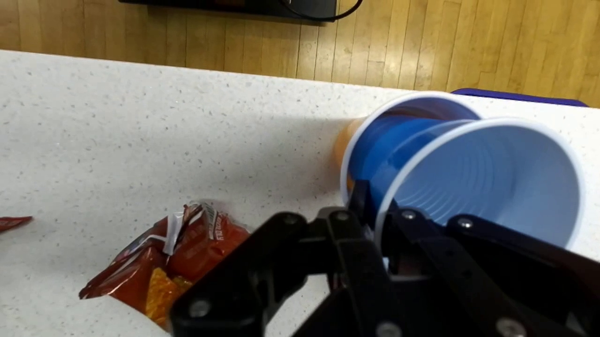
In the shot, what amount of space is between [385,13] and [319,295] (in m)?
1.028

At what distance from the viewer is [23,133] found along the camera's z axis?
0.867 ft

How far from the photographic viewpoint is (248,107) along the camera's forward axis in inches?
11.09

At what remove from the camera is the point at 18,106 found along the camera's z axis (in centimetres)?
26.0

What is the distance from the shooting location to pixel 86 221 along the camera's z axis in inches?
11.26

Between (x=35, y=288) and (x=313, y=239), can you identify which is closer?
(x=313, y=239)

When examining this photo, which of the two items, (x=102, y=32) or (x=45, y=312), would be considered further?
(x=102, y=32)

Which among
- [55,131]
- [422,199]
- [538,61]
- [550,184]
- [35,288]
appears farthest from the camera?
[538,61]

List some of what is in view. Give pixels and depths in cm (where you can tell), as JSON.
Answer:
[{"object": "open red snack bag", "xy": [164, 267], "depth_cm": 23.1}, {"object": "blue cup", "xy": [487, 168], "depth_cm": 19.1}, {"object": "orange cup", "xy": [344, 145]}]

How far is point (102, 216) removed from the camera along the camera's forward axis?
0.287 meters

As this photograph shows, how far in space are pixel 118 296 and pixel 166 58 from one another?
980mm

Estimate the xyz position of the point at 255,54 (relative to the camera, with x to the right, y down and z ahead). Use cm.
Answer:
(-14.9, -36.2, 108.6)

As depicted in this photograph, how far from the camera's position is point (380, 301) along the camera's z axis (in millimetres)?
77

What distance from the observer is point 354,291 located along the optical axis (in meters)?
0.081

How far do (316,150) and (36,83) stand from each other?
22.0 cm

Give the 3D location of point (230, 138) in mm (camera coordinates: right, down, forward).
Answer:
(-59, -25, 285)

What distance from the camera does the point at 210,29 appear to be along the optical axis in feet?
3.453

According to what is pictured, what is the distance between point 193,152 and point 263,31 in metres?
0.893
